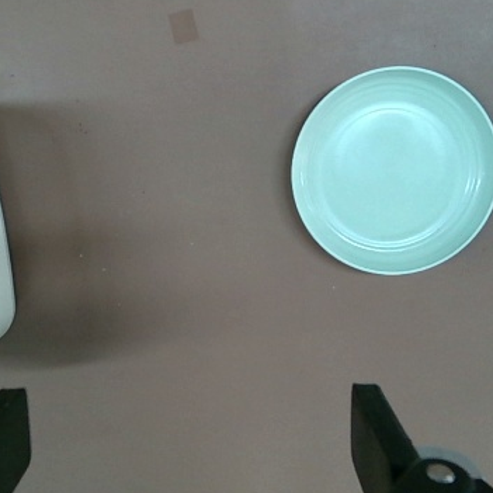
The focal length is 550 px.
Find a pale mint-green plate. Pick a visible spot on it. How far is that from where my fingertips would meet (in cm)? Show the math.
Where the fingertips would meet: pixel (193, 398), depth: about 16.4 cm
Pale mint-green plate: pixel (396, 159), depth: about 53.1 cm
Ahead = object depth - fingertip depth = 53.1 - 16.4 = 36.7 cm
Right of the fingertips: about 17.5 cm
Down from the fingertips: about -9.5 cm
Straight-line distance = sqrt(ahead^2 + right^2 + down^2) = sqrt(36.7^2 + 17.5^2 + (-9.5)^2) = 41.8 cm
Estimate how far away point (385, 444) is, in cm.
11.7
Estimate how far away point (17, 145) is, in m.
0.546
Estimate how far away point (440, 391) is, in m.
0.569
